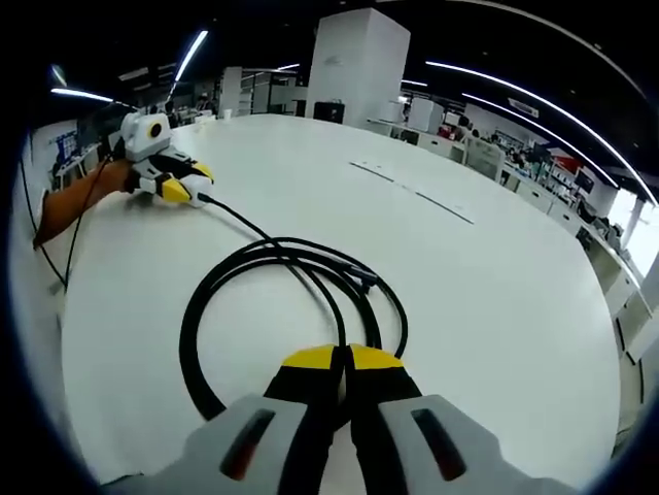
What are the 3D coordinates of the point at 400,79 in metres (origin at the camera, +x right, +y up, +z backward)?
(0.965, 2.841, -2.656)

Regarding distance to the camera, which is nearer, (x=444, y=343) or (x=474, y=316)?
(x=444, y=343)

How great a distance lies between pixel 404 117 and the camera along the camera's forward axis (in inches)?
94.51

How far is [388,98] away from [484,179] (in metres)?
2.98

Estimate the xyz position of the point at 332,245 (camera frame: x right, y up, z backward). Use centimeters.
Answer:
(-1.0, 0.7, -22.9)

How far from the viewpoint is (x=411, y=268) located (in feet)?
0.71

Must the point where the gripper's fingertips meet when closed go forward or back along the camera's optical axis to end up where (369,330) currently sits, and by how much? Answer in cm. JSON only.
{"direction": "forward", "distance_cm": 2.5}

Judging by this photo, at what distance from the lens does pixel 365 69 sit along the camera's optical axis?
7.213ft

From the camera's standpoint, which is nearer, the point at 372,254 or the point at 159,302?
the point at 159,302

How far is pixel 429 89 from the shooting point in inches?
190.05

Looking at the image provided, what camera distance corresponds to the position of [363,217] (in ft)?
0.94

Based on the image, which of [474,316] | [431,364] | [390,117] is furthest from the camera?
[390,117]

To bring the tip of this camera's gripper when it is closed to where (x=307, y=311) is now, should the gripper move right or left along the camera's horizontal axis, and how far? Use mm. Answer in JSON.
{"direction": "left", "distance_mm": 37}

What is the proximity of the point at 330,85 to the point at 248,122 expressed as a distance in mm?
2284

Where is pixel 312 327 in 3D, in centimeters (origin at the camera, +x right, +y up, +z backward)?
(-2.1, -5.5, -15.1)

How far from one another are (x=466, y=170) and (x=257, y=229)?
0.88m

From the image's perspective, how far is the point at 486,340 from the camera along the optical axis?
0.500 feet

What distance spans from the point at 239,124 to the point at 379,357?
1394mm

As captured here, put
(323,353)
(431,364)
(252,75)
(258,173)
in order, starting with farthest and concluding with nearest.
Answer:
(252,75), (258,173), (431,364), (323,353)

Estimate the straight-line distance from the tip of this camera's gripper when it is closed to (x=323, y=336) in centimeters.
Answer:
3.1

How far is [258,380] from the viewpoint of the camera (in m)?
0.11

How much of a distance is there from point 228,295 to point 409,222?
24.6 cm

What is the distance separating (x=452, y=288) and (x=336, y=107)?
301.1cm

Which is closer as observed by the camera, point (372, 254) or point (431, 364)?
point (431, 364)

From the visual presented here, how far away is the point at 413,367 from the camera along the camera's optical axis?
0.438 feet

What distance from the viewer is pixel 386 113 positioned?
2348 millimetres

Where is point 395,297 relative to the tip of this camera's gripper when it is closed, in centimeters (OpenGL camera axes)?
(3.4, 1.8, -4.8)
